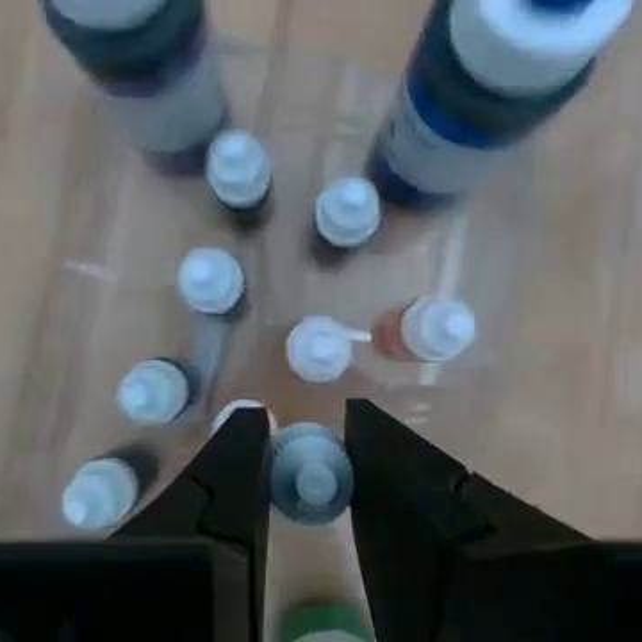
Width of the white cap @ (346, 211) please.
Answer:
The white cap @ (346, 211) has a width of 0.016 m.
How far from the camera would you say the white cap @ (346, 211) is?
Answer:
The distance from the camera to the white cap @ (346, 211) is 0.149 m.
